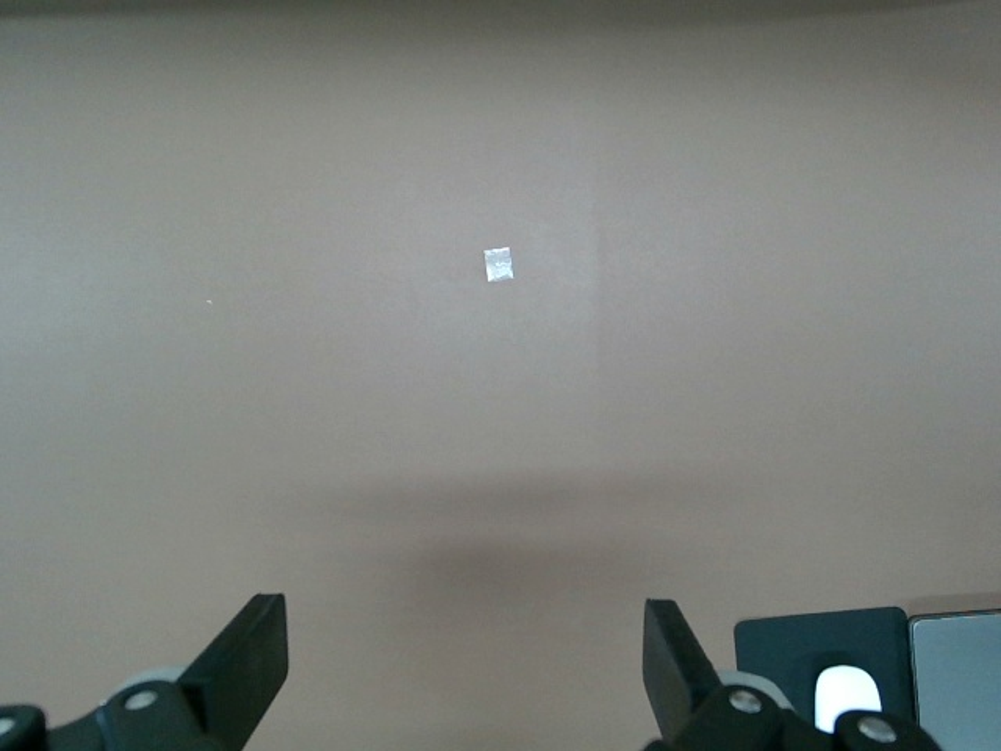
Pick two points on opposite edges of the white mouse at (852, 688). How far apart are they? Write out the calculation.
Real span: about 5.8 cm
Opposite edges: (815, 705), (873, 680)
Span in pixels = sqrt((873 - 815)^2 + (705 - 680)^2) = 63 px
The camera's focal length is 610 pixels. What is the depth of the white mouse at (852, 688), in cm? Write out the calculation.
Distance from the camera = focal length * real span / span in pixels = 610 * 5.8 / 63 = 56.2 cm
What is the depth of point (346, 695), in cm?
59.5
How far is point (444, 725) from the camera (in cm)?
59.3
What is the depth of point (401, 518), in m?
0.585
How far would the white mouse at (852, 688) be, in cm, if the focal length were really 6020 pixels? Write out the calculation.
Distance from the camera = focal length * real span / span in pixels = 6020 * 5.8 / 63 = 554.2 cm
